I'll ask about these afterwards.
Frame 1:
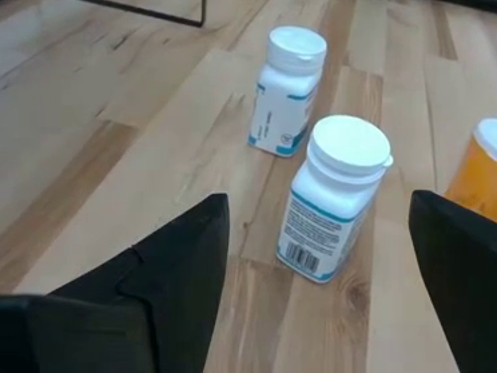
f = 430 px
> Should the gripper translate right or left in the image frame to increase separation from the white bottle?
left
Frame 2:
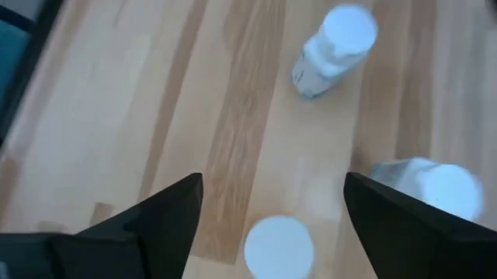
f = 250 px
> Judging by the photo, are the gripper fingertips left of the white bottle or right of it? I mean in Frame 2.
left
